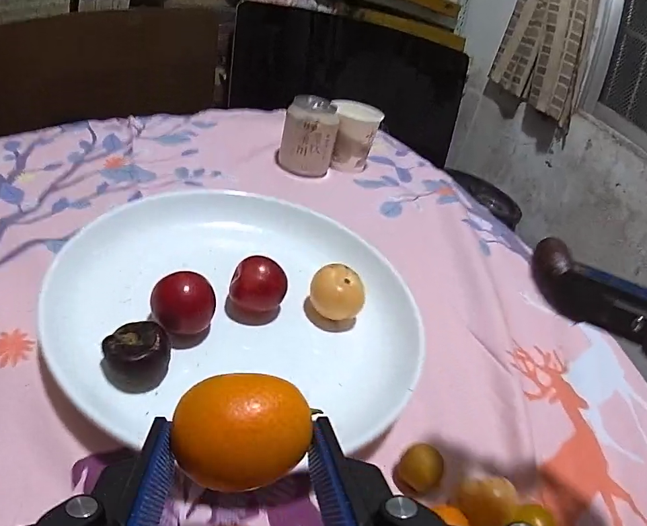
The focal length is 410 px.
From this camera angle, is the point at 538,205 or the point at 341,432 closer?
the point at 341,432

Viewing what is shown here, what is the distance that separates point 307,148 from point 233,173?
94 mm

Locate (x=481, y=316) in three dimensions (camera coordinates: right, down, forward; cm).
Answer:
(14.6, 4.4, 35.9)

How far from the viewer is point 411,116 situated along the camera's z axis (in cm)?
159.8

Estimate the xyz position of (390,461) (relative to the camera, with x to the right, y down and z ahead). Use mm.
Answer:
(45, 117, 229)

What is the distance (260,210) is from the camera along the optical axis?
0.363 m

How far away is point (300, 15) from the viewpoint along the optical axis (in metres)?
1.155

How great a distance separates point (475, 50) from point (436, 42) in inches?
10.03

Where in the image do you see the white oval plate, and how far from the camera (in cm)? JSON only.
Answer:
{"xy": [85, 288], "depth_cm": 24.6}

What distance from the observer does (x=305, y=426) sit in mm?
106

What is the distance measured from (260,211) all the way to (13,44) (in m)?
1.111

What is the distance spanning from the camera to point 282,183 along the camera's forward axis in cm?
48.2

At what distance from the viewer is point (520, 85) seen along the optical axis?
134.8cm

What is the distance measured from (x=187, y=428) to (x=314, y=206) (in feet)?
1.227

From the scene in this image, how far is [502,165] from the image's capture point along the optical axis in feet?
5.293

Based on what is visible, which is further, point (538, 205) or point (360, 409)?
point (538, 205)

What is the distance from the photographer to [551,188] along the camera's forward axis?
1433 mm

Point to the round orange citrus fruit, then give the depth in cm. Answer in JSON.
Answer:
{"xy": [243, 431], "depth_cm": 9.6}

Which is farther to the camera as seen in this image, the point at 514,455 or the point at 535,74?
the point at 535,74
